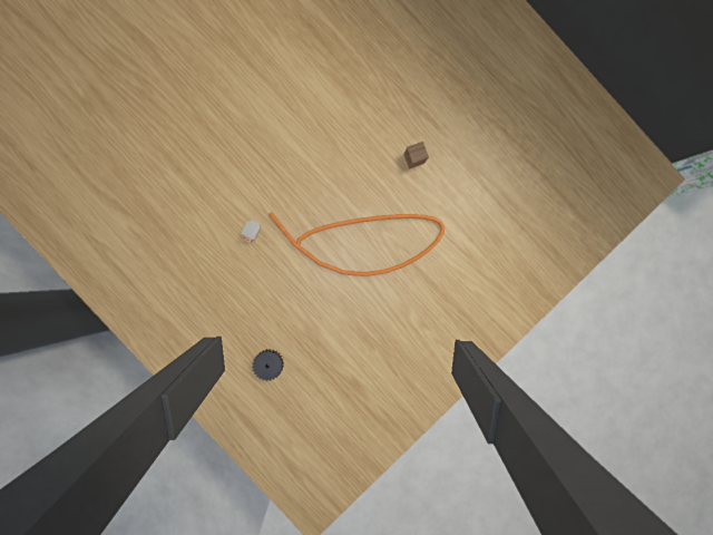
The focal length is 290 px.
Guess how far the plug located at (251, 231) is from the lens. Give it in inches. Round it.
It's about 16 in away.

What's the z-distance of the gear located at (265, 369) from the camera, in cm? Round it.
I'd say 40 cm.

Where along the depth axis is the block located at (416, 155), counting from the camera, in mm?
Approximately 399 mm.

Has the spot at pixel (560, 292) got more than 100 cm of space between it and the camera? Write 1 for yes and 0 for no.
0

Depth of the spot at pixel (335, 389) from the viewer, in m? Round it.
0.41 m, roughly.

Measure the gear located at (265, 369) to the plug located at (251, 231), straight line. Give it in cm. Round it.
I get 19 cm.

